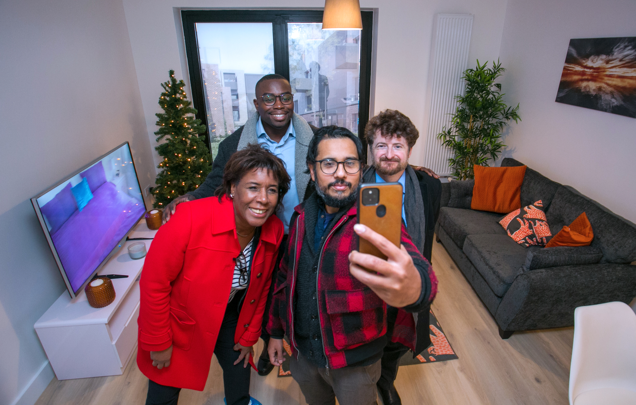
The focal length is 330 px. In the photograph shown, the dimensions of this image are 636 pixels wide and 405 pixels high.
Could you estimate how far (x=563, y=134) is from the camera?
120 inches

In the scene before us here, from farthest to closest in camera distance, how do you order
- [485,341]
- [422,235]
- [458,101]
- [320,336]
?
[458,101], [485,341], [422,235], [320,336]

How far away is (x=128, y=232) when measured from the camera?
265 cm

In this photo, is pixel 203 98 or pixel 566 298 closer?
pixel 566 298

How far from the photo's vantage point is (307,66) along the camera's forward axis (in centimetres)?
397

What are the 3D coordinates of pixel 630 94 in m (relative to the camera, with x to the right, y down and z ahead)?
(2.28, -0.79, 2.43)

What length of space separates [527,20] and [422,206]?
3.17m

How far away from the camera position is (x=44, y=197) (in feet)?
5.74

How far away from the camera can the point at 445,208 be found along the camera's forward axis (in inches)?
133

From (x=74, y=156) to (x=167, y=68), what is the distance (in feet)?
5.50

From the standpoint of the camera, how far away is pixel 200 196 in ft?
5.48

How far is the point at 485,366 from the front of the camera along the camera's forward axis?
82.9 inches

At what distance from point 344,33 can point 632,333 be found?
12.0 feet

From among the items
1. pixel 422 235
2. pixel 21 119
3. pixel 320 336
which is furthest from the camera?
pixel 21 119

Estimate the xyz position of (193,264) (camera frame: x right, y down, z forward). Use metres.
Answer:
(-0.47, 0.24, 1.27)

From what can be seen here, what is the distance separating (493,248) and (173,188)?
2.81 meters

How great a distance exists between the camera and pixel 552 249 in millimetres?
2230

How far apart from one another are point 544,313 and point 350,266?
2.16 metres

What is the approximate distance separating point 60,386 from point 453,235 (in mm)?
3126

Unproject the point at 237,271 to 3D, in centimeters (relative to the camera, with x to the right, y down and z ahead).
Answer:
(-33, 29, 137)

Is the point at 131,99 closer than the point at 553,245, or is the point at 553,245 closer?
the point at 553,245

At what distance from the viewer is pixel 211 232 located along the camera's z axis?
4.13 ft

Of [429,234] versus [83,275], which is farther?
[83,275]
